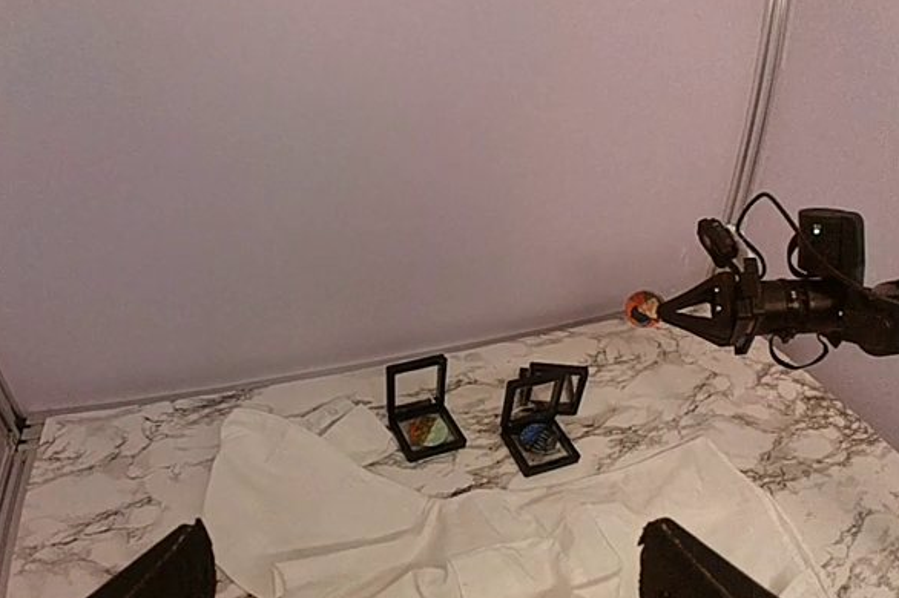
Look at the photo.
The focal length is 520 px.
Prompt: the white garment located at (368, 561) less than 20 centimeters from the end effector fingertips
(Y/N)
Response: N

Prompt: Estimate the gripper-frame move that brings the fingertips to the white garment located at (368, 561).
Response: left 4.7 centimeters / down 29.4 centimeters / forward 20.5 centimeters

